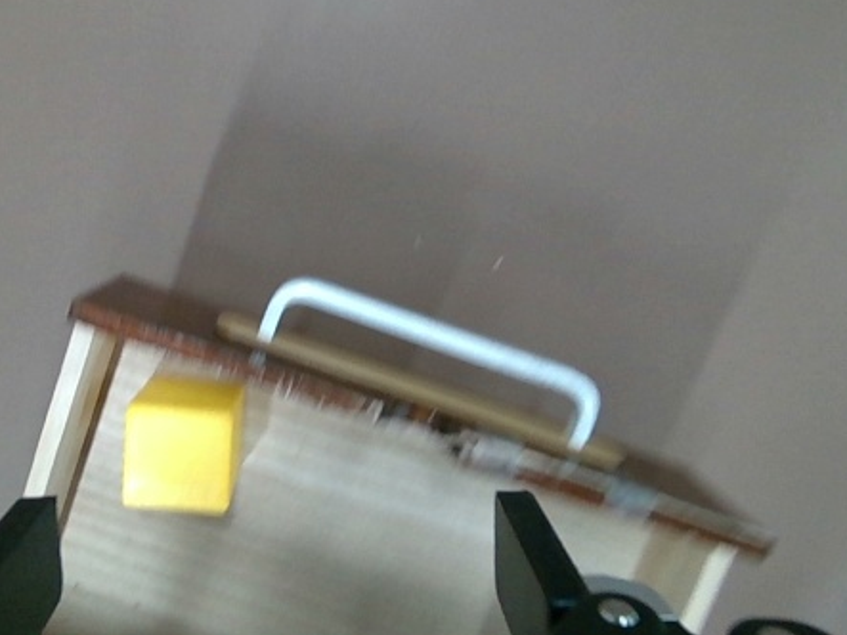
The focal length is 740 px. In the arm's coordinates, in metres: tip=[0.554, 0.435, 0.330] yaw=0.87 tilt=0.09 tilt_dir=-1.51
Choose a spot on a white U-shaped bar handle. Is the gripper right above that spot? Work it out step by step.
White U-shaped bar handle: pixel (318, 293)
Going straight down, the gripper lands at: (325, 293)
Offset right in the image ≈ -0.003 m
Offset up in the image ≈ 0.000 m
Image right, in the arm's axes = (cos(yaw), sin(yaw)) = (cos(0.87), sin(0.87)) = (0.645, 0.764)
Image up, in the arm's axes = (-sin(yaw), cos(yaw)) = (-0.764, 0.645)
Move = offset right * image right + offset up * image up = -0.003 * (0.645, 0.764) + 0.000 * (-0.764, 0.645) = (-0.002, -0.002) m
Goal = tip + move = (0.554, 0.435) + (-0.002, -0.002) = (0.552, 0.433) m
Distance to move = sqrt((-0.002)^2 + (-0.002)^2) = 0.003 m
Lined up (within 0.02 m)? 0.003 < 0.02, so yes
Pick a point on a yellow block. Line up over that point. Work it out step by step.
Yellow block: pixel (182, 421)
Going straight down, the gripper lands at: (325, 293)
Offset right in the image ≈ -0.065 m
Offset up in the image ≈ -0.055 m
Image right, in the arm's axes = (cos(yaw), sin(yaw)) = (cos(0.87), sin(0.87)) = (0.645, 0.764)
Image up, in the arm's axes = (-sin(yaw), cos(yaw)) = (-0.764, 0.645)
Move = offset right * image right + offset up * image up = -0.065 * (0.645, 0.764) + (-0.055) * (-0.764, 0.645) = (0.000, -0.085) m
Goal = tip + move = (0.554, 0.435) + (0.000, -0.085) = (0.554, 0.350) m
Distance to move = sqrt(0.000^2 + (-0.085)^2) = 0.085 m
Already lined up (within 0.02 m)? 0.085 >= 0.02, so no
